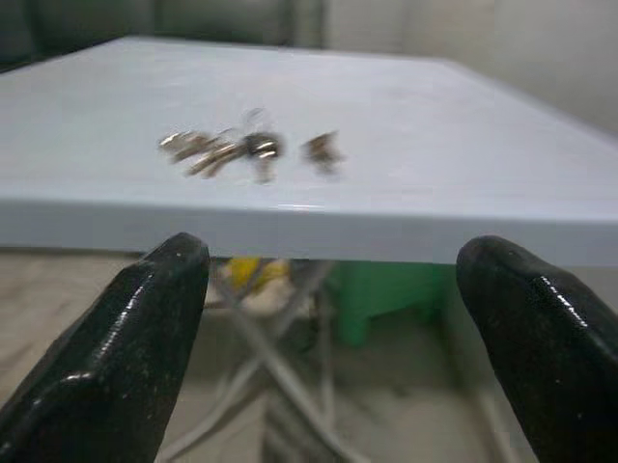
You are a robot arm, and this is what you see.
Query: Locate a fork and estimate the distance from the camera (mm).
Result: Not in the image.
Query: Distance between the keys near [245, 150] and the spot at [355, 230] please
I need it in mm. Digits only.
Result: 123
